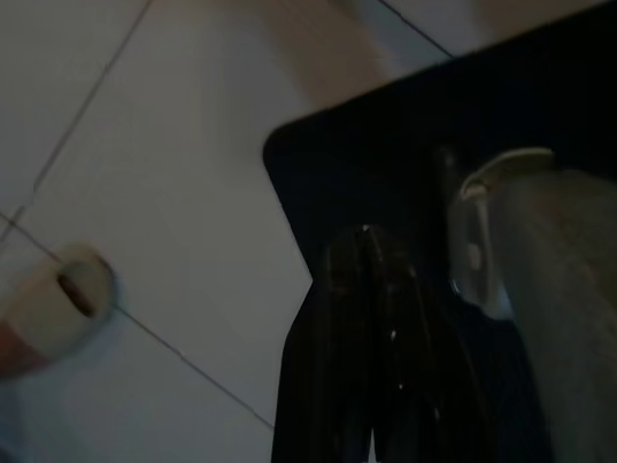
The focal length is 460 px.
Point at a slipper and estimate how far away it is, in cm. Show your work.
Pixel: (66, 301)
Opposite edges: (35, 272), (94, 331)
Size in the image = √((94 − 35)² + (331 − 272)²) = 83 px
True size ≈ 10.9 cm
Depth = focal length × true size / size in the image = 460 × 10.9 / 83 = 60.4 cm
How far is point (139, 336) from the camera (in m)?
0.629
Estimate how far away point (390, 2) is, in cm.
54.4
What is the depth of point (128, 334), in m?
0.629
